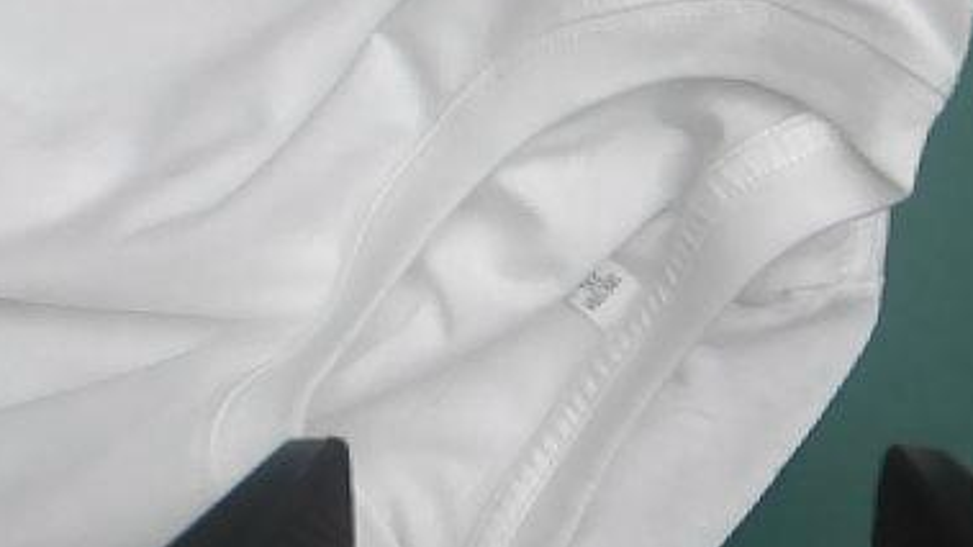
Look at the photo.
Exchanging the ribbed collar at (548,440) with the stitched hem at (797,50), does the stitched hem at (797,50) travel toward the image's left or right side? left
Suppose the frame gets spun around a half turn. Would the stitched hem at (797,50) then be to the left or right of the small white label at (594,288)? left
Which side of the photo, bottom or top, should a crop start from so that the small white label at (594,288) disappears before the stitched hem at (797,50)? bottom
